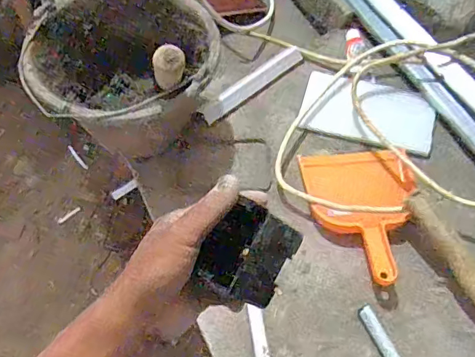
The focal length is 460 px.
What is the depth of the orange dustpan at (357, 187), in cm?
65.5
